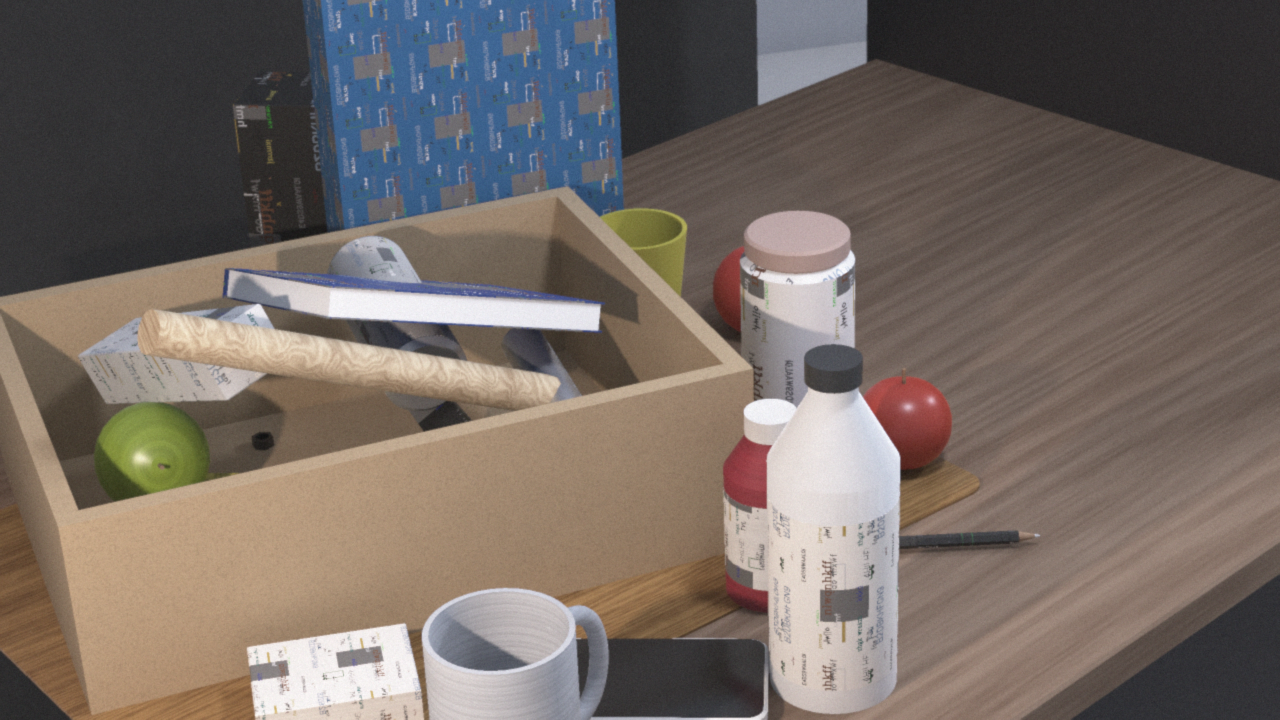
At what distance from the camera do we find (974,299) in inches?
67.00

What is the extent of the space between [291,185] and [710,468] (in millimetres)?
434

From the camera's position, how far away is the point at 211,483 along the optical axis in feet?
4.139

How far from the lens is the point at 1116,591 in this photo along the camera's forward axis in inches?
53.39

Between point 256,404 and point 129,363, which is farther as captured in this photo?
point 256,404

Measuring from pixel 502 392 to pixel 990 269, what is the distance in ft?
1.635

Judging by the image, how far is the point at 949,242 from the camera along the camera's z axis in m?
1.791

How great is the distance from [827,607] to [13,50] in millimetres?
831

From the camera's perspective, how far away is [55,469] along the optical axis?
1281 mm

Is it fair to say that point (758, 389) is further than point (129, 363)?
Yes

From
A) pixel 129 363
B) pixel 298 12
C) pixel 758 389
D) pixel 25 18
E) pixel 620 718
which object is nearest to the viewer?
pixel 620 718

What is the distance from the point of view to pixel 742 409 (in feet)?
4.480

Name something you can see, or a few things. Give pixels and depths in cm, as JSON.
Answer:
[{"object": "book", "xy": [410, 301], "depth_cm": 135.1}, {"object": "nut", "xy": [262, 440], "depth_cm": 153.0}]

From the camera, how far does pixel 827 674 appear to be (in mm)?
1250

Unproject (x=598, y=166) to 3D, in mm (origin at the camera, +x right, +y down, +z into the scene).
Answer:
(-29, -133, 1617)

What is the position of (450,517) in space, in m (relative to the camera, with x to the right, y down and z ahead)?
(-0.106, 0.088, 1.319)

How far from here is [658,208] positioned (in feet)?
6.130

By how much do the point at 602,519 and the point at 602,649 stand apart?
0.515ft
